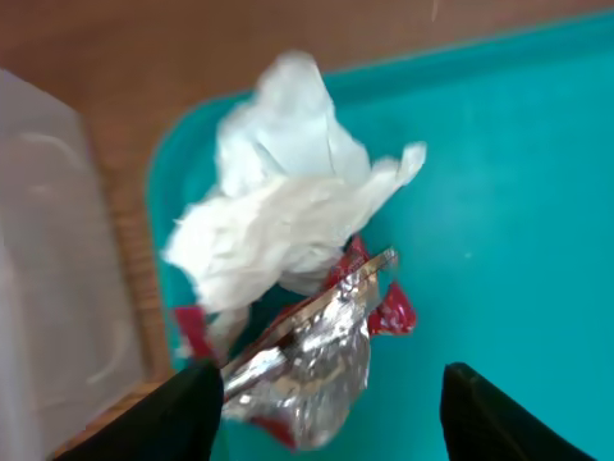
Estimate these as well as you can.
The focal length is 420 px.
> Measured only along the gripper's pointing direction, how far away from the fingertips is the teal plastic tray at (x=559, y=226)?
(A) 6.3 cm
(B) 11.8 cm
B
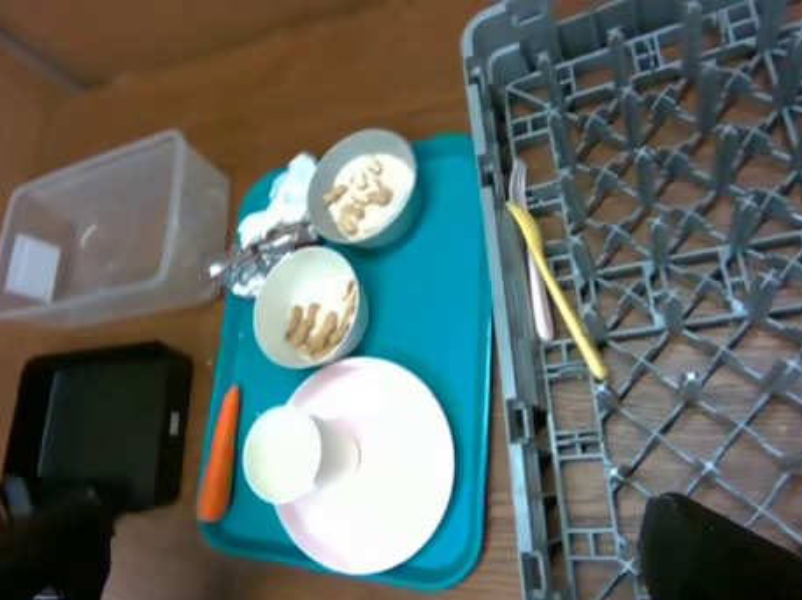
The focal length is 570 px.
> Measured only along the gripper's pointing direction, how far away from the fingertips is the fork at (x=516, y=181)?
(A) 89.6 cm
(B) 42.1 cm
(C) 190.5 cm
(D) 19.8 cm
B
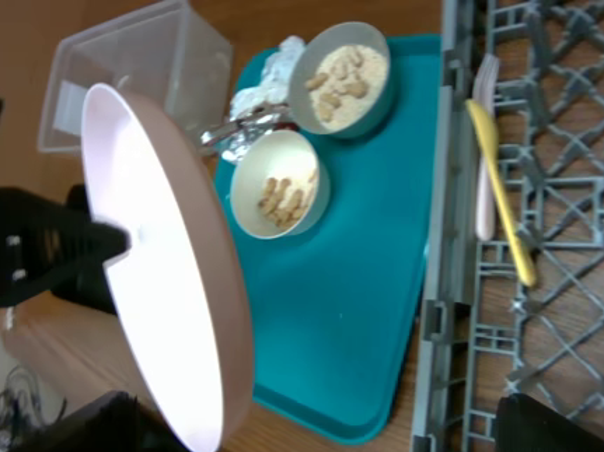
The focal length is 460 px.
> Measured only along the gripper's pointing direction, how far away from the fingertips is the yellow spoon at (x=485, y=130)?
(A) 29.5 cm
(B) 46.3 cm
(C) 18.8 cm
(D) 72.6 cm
A
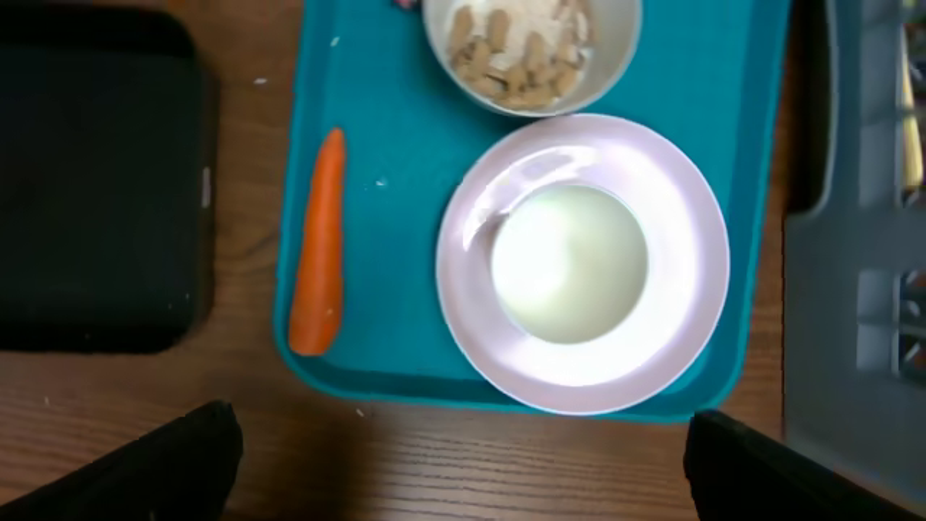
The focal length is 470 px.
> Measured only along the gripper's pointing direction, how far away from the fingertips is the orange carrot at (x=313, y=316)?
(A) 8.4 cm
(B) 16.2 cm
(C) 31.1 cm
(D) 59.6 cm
B
